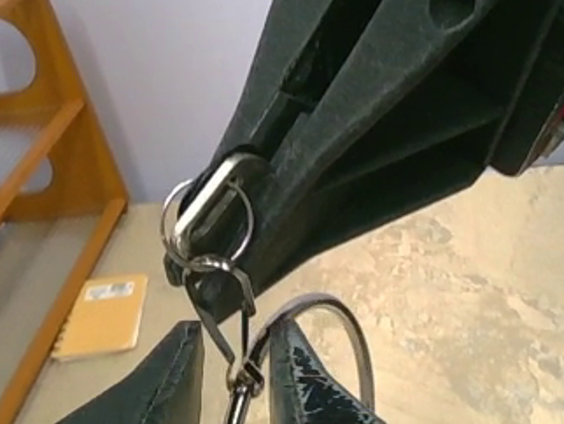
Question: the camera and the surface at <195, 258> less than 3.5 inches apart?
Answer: No.

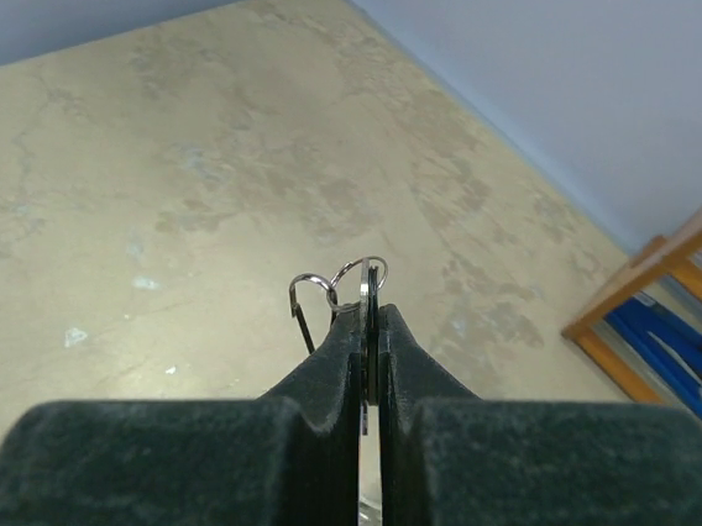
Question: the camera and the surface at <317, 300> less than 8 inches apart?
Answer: No.

